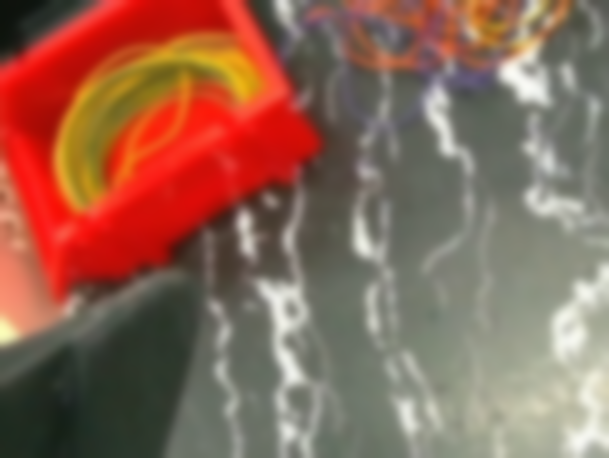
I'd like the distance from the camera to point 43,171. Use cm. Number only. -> 50.6
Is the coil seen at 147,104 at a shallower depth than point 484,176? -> no
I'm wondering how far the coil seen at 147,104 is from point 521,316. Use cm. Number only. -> 27.3
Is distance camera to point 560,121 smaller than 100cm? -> yes
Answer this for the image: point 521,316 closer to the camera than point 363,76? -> yes
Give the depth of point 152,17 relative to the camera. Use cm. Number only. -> 48.4
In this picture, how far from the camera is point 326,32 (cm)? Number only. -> 50.6
